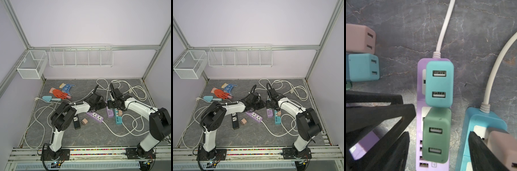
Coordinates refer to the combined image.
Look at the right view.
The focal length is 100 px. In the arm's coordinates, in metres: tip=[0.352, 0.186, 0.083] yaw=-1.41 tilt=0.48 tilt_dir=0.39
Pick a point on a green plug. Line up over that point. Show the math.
Green plug: pixel (436, 136)
Spot straight below the gripper: (437, 137)
Gap right in the image: about 0.001 m
Gap up in the image: about 0.004 m
Image right, in the arm's axes = (cos(yaw), sin(yaw)) = (cos(-1.41), sin(-1.41)) = (0.160, -0.987)
Image up, in the arm's axes = (-sin(yaw), cos(yaw)) = (0.987, 0.160)
Move = gap right * image right + gap up * image up = 0.001 * (0.160, -0.987) + 0.004 * (0.987, 0.160) = (0.004, 0.000) m
Goal = tip + move = (0.352, 0.186) + (0.004, 0.000) = (0.356, 0.186) m
Distance to move = sqrt(0.004^2 + 0.000^2) = 0.004 m
Already lined up (within 0.02 m)? 0.004 < 0.02, so yes
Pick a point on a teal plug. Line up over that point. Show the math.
Teal plug: pixel (439, 84)
Spot straight below the gripper: (437, 137)
Gap right in the image: about 0.003 m
Gap up in the image: about 0.049 m
Image right, in the arm's axes = (cos(yaw), sin(yaw)) = (cos(-1.41), sin(-1.41)) = (0.160, -0.987)
Image up, in the arm's axes = (-sin(yaw), cos(yaw)) = (0.987, 0.160)
Move = gap right * image right + gap up * image up = 0.003 * (0.160, -0.987) + 0.049 * (0.987, 0.160) = (0.049, 0.005) m
Goal = tip + move = (0.352, 0.186) + (0.049, 0.005) = (0.401, 0.191) m
Distance to move = sqrt(0.049^2 + 0.005^2) = 0.049 m
Already lined up (within 0.02 m)? 0.049 >= 0.02, so no
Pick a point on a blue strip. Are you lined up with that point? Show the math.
Blue strip: pixel (467, 125)
Spot straight below the gripper: (437, 137)
Gap right in the image: about 0.037 m
Gap up in the image: about -0.007 m, after correcting for the viewing angle (in raw pixels, the point is above the landing spot)
Image right, in the arm's axes = (cos(yaw), sin(yaw)) = (cos(-1.41), sin(-1.41)) = (0.160, -0.987)
Image up, in the arm's axes = (-sin(yaw), cos(yaw)) = (0.987, 0.160)
Move = gap right * image right + gap up * image up = 0.037 * (0.160, -0.987) + (-0.007) * (0.987, 0.160) = (-0.001, -0.038) m
Goal = tip + move = (0.352, 0.186) + (-0.001, -0.038) = (0.351, 0.148) m
Distance to move = sqrt((-0.001)^2 + (-0.038)^2) = 0.038 m
Lined up (within 0.02 m)? 0.038 >= 0.02, so no
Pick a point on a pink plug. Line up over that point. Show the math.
Pink plug: pixel (507, 147)
Spot straight below the gripper: (437, 137)
Gap right in the image: about 0.066 m
Gap up in the image: about -0.007 m
Image right, in the arm's axes = (cos(yaw), sin(yaw)) = (cos(-1.41), sin(-1.41)) = (0.160, -0.987)
Image up, in the arm's axes = (-sin(yaw), cos(yaw)) = (0.987, 0.160)
Move = gap right * image right + gap up * image up = 0.066 * (0.160, -0.987) + (-0.007) * (0.987, 0.160) = (0.004, -0.066) m
Goal = tip + move = (0.352, 0.186) + (0.004, -0.066) = (0.356, 0.120) m
Distance to move = sqrt(0.004^2 + (-0.066)^2) = 0.066 m
Already lined up (within 0.02 m)? 0.066 >= 0.02, so no
